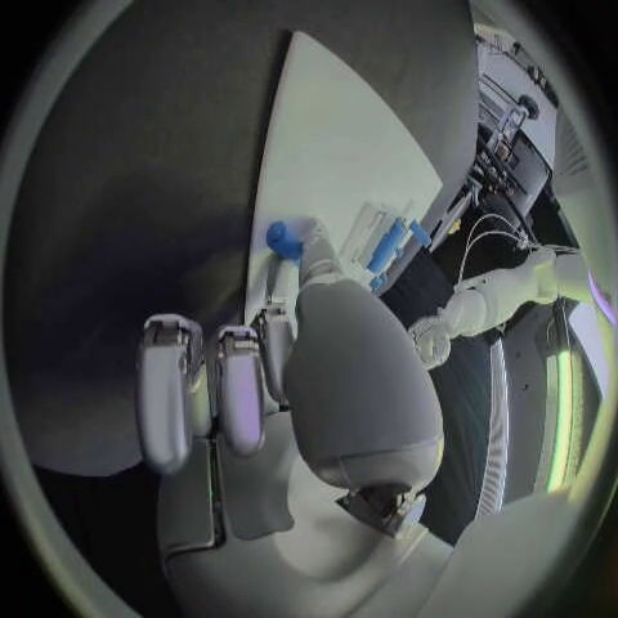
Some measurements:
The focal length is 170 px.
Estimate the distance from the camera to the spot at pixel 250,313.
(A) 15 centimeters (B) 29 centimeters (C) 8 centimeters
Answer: A
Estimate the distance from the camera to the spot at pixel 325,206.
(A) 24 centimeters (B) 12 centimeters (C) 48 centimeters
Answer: B
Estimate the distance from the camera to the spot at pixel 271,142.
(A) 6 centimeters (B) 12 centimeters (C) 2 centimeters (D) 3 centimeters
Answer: A
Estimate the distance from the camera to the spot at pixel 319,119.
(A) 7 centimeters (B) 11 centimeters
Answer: A
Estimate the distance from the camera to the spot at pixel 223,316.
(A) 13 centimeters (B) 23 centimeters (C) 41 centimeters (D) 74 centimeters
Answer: A
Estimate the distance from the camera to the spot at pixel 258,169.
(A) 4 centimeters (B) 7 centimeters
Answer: B
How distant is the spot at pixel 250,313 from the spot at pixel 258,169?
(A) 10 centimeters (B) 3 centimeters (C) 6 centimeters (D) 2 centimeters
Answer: A
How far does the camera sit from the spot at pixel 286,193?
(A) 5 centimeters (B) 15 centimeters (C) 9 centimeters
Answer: C
